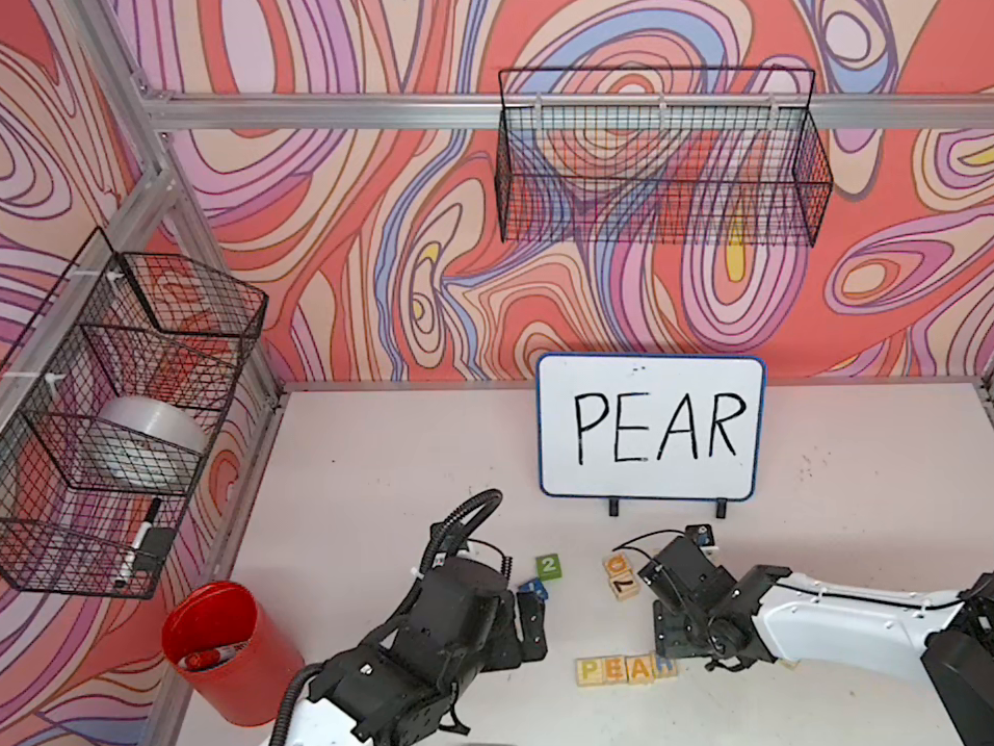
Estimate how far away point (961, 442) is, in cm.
115.7
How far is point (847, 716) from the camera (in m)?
0.898
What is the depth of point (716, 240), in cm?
108.7
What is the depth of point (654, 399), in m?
1.002
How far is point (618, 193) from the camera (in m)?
1.023
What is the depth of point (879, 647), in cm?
55.8
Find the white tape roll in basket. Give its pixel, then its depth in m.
(166, 446), 0.715 m
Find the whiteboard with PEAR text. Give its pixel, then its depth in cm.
(612, 426), 101.9 cm
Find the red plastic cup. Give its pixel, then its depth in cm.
(229, 651), 84.7 cm
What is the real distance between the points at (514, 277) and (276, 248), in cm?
33.1
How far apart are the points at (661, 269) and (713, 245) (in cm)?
8.2
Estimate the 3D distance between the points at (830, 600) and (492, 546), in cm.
29.9
